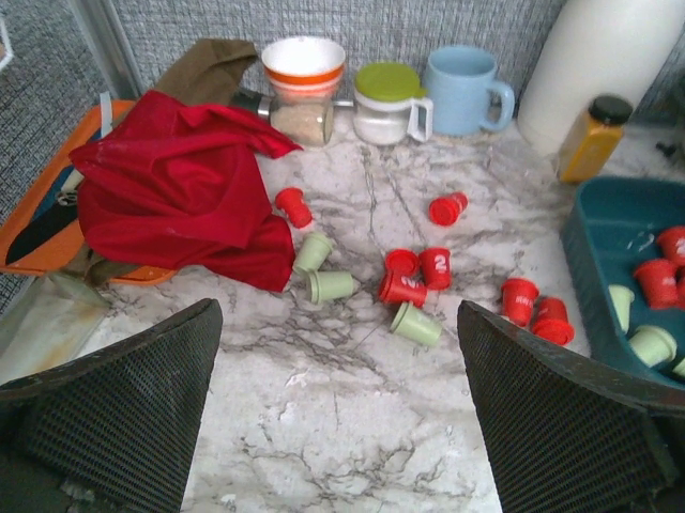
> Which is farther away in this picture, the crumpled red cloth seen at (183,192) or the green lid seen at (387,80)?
The green lid, it's more distant.
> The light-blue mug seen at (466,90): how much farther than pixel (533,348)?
By about 43.4cm.
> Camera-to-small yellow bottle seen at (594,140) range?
I'd estimate 48.4cm.
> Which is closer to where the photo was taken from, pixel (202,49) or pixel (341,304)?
Looks like pixel (341,304).
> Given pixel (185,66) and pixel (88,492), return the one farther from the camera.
Pixel (185,66) is further.
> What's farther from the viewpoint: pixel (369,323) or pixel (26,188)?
Pixel (26,188) is more distant.
